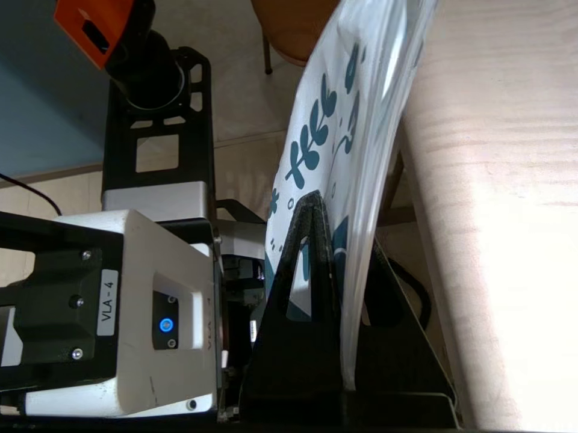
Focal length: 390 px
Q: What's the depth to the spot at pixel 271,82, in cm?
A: 135.4 centimetres
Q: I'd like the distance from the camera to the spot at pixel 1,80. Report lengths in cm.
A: 89.7 centimetres
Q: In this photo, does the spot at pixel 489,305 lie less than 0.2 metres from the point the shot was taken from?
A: no
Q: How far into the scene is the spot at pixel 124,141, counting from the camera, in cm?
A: 57.6 centimetres
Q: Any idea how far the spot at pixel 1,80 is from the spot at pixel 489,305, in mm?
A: 1092 millimetres
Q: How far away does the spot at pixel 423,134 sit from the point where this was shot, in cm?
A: 32.6 centimetres
